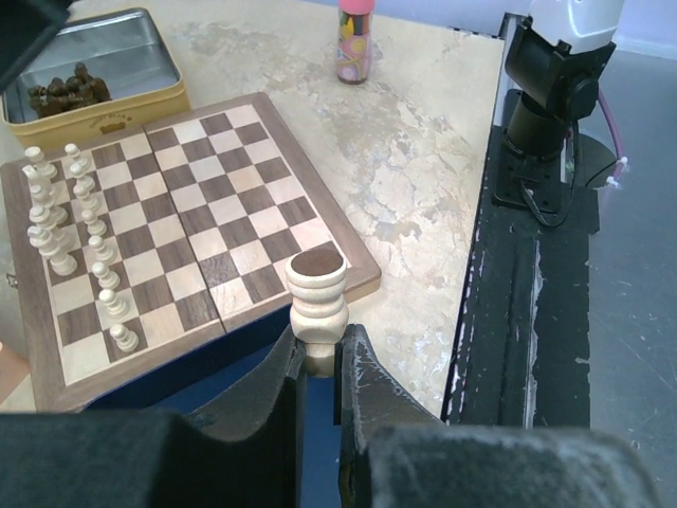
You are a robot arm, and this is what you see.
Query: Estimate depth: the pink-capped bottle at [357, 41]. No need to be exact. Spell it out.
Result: five hundred fifty millimetres
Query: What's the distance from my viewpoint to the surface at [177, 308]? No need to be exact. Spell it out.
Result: three hundred eighty-one millimetres
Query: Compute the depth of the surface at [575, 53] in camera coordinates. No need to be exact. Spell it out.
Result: three hundred eighty-three millimetres
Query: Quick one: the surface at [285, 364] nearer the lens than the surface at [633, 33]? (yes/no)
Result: yes
